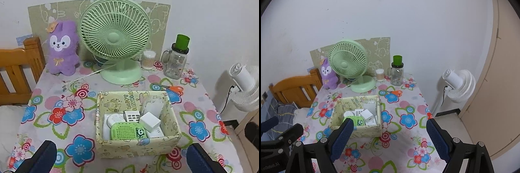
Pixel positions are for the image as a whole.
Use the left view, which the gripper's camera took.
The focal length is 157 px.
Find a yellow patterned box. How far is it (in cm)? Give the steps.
Position in the image: (139, 150)
Edges: (94, 125), (177, 123)
Size in the image = √((177 - 94)² + (125 - 123)²) = 83 px
True size ≈ 20.0 cm
Distance from the camera = focal length · true size / size in the image = 157 · 20.0 / 83 = 37.8 cm
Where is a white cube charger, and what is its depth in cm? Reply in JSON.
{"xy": [150, 121], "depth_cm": 40.7}
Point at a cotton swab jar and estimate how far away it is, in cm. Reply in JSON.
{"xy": [148, 59], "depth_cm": 64.4}
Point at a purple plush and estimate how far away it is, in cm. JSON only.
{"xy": [62, 49], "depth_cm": 56.0}
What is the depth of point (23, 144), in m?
0.392
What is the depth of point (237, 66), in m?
0.659
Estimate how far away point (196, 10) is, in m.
0.566
